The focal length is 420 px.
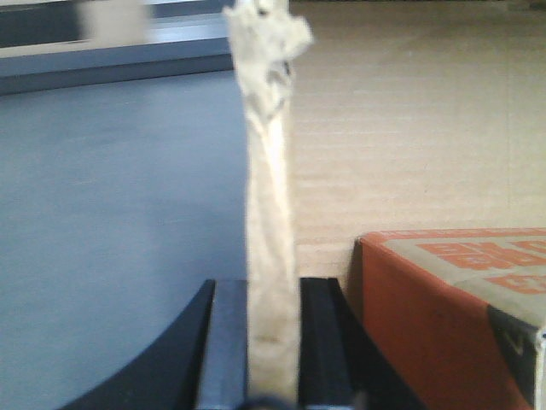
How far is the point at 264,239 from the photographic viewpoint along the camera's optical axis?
0.256ft

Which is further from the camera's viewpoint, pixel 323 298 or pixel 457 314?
pixel 457 314

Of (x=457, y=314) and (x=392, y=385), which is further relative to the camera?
(x=457, y=314)

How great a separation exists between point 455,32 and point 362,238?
0.138 metres

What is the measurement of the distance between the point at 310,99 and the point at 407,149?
0.217 ft

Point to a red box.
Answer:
[426,325]

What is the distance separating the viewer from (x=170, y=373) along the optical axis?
7.1 centimetres

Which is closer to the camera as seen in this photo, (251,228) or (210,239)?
(251,228)

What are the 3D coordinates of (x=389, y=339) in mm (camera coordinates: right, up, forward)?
(59, -72, 197)

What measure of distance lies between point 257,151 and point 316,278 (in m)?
0.047

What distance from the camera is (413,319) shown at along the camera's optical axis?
0.549ft

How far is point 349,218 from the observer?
250mm

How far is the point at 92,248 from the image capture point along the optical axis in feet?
1.717

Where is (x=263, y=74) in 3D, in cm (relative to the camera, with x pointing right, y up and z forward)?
(0.0, 2.0, 7.6)

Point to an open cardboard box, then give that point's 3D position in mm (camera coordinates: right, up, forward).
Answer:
[409, 127], at (89, 35, 257)

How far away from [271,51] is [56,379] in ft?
1.470

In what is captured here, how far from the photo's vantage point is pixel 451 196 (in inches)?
10.19

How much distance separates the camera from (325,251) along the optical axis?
24.7cm

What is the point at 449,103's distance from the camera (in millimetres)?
260
